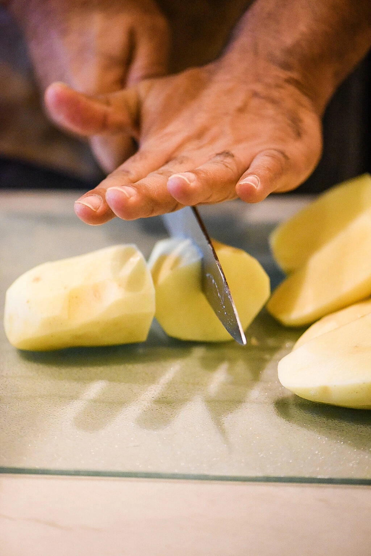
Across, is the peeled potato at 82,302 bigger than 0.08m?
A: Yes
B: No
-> B
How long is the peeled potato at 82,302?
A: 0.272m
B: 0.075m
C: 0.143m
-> B
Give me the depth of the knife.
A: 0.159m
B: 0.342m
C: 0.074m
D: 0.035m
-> B
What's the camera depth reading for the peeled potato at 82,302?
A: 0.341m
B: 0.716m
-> A
